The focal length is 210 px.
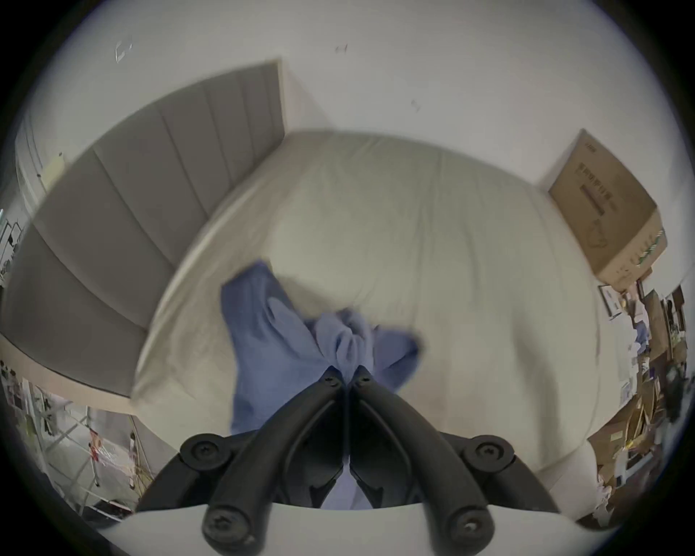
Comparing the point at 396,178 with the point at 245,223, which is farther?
the point at 396,178

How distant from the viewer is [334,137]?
78.1 cm

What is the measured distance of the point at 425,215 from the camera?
50.2 cm

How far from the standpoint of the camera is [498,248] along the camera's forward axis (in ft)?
1.50

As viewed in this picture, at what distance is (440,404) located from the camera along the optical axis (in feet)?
0.91

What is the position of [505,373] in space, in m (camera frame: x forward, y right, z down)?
(0.296, 0.308, 0.184)

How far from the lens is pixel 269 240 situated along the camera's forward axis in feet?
1.45

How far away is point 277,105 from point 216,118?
41.3 cm

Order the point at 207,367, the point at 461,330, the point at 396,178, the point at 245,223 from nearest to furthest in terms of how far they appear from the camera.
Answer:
the point at 207,367 < the point at 461,330 < the point at 245,223 < the point at 396,178

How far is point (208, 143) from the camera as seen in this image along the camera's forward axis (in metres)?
0.37

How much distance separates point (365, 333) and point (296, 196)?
0.41m

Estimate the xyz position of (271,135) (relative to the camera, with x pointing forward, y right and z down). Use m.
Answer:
(0.671, -0.310, -0.584)

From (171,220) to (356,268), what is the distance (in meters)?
0.43

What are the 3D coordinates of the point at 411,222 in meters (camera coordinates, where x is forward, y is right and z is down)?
(0.485, 0.160, -0.141)

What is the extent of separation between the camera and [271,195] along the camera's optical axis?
1.755ft

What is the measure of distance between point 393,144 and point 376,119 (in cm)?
15.6

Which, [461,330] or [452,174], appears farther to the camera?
[452,174]

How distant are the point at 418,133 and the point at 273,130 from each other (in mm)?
643

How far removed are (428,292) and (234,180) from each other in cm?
62.9

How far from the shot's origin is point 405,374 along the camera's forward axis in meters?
0.30

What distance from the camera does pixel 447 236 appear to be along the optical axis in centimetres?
46.5

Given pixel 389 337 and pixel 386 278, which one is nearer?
pixel 389 337

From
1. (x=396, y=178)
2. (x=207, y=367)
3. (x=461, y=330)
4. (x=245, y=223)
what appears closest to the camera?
(x=207, y=367)
